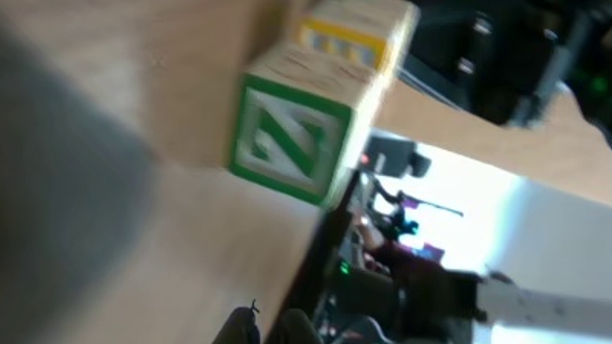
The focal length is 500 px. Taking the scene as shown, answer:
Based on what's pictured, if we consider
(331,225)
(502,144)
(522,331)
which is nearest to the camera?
(522,331)

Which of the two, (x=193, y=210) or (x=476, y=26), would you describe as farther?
(x=476, y=26)

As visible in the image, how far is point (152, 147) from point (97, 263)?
2.2 cm

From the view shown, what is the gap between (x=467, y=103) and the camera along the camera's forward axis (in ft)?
0.889

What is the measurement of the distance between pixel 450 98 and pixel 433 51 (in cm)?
2.6

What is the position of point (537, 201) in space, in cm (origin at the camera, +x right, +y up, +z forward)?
(143.7, -17.9, 321.4)

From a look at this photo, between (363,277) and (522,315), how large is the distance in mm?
140

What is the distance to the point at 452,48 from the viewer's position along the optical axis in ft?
0.855

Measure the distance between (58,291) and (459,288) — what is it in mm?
445

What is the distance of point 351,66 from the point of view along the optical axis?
134 mm

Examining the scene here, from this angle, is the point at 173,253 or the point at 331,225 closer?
the point at 173,253

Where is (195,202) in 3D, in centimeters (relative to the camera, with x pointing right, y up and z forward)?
(-2.7, -0.7, 12.1)

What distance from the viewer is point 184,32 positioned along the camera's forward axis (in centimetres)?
8.4

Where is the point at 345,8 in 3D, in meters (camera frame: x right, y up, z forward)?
(0.013, 0.058, 0.175)

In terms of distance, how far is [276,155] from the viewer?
0.126 metres

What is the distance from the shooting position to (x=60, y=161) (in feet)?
0.207

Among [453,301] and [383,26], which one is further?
[453,301]

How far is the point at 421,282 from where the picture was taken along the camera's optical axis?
0.483m

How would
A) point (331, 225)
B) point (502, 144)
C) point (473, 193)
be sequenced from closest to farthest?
point (331, 225) → point (502, 144) → point (473, 193)

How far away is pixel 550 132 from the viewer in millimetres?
915

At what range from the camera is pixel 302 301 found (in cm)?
45.4

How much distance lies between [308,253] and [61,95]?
1.406ft
